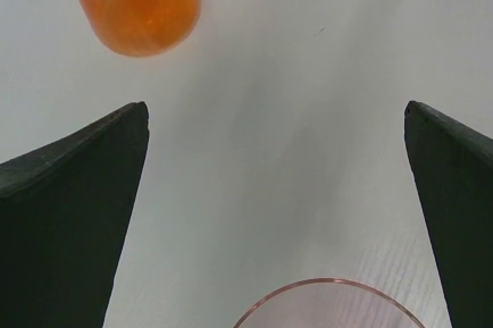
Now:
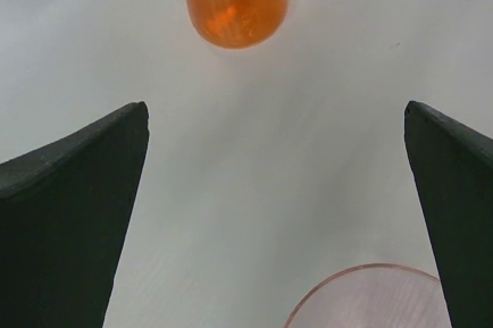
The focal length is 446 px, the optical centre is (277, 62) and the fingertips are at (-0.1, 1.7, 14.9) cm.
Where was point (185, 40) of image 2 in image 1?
[92, 52]
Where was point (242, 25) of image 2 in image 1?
[148, 26]
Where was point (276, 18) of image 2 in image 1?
[189, 17]
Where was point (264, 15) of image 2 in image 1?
[172, 13]
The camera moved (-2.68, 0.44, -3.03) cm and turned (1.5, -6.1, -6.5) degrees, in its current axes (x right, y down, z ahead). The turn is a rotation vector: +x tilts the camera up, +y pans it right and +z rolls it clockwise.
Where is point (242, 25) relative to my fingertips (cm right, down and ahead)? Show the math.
In image 1: (148, 26)
Lens distortion: small
Without the rotation = (148, 26) rotated by (-1.5, 6.1, 6.5) degrees = (202, 27)
Shift in x = 202 - 242 = -40 px
Pixels from centre = 202 - 277 = -75 px
Depth = (focal length * move right - pixels from centre * move ahead) / shift = (446 * (-2.68) - (-75) * (-3.03)) / (-40) = (-1195.28 - 227.25) / (-40) = -1422.53 / (-40) = 35.6 cm
Right of the camera = (x - centre x) * depth / focal length = (242 - 277) * 35.6 / 446 = -2.8 cm
Down from the camera = (y - centre y) * depth / focal length = (25 - 62) * 35.6 / 446 = -3.0 cm
From the fingertips = (right, down, depth) - fingertips = (-2.8, -3.0, 35.6) - (-0.1, 1.7, 14.9) = (-2.7, -4.7, 20.7) cm
If I closed now, would that point be between the fingertips? no
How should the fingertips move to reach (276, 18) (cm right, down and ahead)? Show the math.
In image 1: (189, 17)
Lens distortion: small
Without the rotation = (189, 17) rotated by (-1.5, 6.1, 6.5) degrees = (242, 22)
Shift in x = 242 - 276 = -34 px
Pixels from centre = 242 - 277 = -35 px
Depth = (focal length * move right - pixels from centre * move ahead) / shift = (446 * (-2.68) - (-35) * (-3.03)) / (-34) = (-1195.28 - 106.05) / (-34) = -1301.33 / (-34) = 38.3 cm
Right of the camera = (x - centre x) * depth / focal length = (276 - 277) * 38.3 / 446 = -0.1 cm
Down from the camera = (y - centre y) * depth / focal length = (18 - 62) * 38.3 / 446 = -3.8 cm
From the fingertips = (right, down, depth) - fingertips = (-0.1, -3.8, 38.3) - (-0.1, 1.7, 14.9) = (0.0, -5.5, 23.4) cm
If I closed now, would that point be between the fingertips? no
